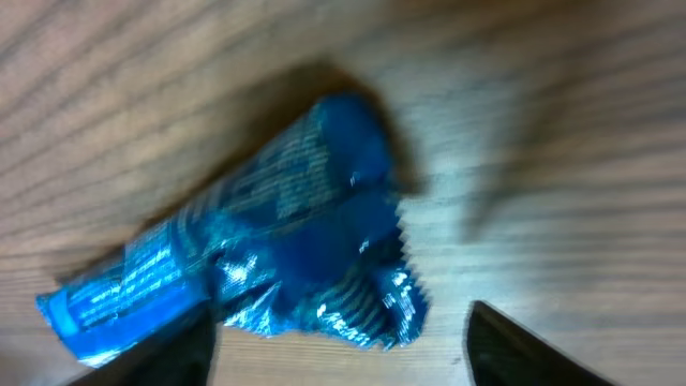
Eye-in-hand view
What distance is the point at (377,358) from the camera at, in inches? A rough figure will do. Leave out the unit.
7
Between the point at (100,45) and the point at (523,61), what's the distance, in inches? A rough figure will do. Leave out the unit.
4
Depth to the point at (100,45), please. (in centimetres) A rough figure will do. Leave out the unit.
8
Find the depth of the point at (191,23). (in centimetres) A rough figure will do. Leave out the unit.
8
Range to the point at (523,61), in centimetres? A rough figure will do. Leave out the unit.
7
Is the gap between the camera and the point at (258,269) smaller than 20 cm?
Yes.
